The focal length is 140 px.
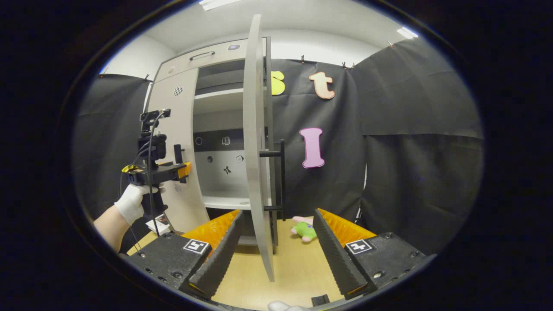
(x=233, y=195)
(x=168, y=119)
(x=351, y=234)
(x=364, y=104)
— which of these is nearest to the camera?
(x=351, y=234)

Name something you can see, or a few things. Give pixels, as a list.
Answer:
- wooden floor [298,268]
- booklet [161,223]

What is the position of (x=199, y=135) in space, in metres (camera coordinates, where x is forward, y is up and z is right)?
(0.699, 0.152, -0.448)

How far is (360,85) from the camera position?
32.91 inches

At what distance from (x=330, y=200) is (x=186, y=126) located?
1105 mm

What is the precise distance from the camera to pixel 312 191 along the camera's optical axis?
101.1 centimetres

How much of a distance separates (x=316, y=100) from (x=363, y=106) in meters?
0.391

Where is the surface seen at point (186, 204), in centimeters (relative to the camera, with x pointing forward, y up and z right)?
(43.3, -20.2, -35.6)

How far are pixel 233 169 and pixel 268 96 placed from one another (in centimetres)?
52.5

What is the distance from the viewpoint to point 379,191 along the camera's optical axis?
2.640 ft

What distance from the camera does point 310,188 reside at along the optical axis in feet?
3.302

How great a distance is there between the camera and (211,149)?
725mm

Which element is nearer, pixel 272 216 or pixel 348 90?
pixel 272 216

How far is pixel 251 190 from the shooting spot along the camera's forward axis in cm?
17.2

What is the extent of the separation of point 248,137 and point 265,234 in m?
0.170

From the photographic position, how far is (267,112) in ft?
1.232

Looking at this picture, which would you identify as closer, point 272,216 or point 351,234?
point 351,234

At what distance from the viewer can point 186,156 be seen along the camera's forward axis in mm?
399
